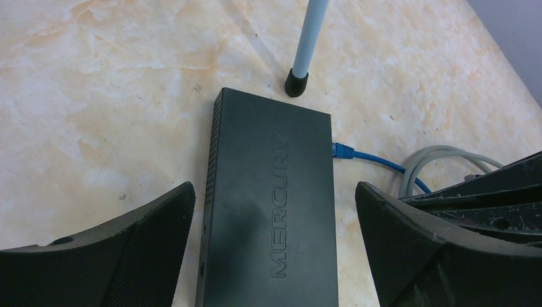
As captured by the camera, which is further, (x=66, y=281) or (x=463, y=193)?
(x=463, y=193)

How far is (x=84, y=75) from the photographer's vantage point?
7.54 inches

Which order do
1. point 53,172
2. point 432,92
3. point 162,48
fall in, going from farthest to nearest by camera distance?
point 432,92, point 162,48, point 53,172

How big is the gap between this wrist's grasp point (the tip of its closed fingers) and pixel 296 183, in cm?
6.6

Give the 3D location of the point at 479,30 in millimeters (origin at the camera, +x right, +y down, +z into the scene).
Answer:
(374, -226, 501)

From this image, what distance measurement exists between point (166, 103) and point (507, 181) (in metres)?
0.254

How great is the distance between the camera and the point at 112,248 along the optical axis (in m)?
0.073

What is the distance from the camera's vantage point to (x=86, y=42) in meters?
0.198

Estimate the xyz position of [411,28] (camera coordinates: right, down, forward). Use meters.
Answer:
(0.198, -0.182, 0.399)

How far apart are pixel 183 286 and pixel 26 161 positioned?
12.4cm

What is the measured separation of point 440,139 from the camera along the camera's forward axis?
14.02 inches

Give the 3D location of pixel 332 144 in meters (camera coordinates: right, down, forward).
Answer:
(0.049, -0.008, 0.240)

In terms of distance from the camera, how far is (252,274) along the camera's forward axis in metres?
0.180

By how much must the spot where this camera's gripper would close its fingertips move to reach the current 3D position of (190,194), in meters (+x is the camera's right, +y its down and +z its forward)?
(-0.043, 0.002, -0.008)

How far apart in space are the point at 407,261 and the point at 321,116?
6.56 inches

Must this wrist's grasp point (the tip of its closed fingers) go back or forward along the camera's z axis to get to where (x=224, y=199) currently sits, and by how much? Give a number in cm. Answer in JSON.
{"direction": "forward", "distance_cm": 3.6}

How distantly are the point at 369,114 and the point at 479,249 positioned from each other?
0.860 ft

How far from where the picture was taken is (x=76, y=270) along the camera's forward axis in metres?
0.060

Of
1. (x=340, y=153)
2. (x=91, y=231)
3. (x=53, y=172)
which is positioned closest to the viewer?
(x=91, y=231)

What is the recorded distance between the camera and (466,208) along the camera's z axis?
0.209m

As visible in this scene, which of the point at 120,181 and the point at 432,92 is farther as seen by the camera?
the point at 432,92

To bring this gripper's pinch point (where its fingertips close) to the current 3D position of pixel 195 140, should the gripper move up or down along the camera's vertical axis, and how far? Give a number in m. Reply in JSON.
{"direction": "up", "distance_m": 0.029}

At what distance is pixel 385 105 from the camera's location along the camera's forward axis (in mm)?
325

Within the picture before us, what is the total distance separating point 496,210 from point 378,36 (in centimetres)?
25.6

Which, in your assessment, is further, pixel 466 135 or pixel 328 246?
pixel 466 135

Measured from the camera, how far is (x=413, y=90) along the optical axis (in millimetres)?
360

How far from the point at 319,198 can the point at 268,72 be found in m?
0.128
